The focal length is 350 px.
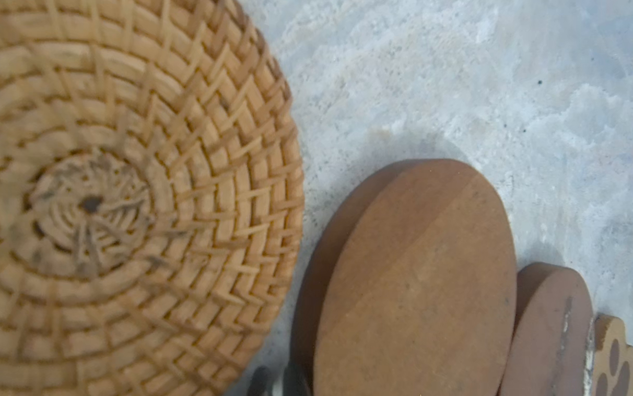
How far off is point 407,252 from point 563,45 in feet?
0.515

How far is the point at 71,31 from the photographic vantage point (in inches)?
2.19

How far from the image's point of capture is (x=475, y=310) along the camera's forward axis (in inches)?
5.41

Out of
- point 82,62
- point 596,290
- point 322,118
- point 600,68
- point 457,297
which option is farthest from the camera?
point 596,290

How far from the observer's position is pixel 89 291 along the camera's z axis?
6.2 centimetres

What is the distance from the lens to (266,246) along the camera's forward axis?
3.34 inches

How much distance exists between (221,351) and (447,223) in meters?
0.081

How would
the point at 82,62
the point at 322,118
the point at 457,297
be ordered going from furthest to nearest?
the point at 457,297
the point at 322,118
the point at 82,62

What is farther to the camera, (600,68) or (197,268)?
(600,68)

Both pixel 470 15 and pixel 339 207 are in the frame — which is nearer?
pixel 339 207

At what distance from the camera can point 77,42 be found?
57mm

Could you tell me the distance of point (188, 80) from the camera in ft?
0.225

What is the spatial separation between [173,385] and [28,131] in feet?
0.180

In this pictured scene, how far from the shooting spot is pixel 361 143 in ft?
0.358

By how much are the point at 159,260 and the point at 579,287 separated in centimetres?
21.6

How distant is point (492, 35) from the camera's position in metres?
0.151

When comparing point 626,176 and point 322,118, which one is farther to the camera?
point 626,176

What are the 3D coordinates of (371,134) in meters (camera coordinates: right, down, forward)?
(0.016, -0.019, 0.112)

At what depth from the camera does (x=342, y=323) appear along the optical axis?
0.314 feet

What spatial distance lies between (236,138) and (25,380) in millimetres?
58

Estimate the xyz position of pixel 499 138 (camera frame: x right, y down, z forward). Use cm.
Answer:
(7.7, -2.4, 16.0)

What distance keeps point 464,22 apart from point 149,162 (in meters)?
0.127

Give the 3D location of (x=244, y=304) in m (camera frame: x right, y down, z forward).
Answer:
(-0.018, 0.024, 0.083)
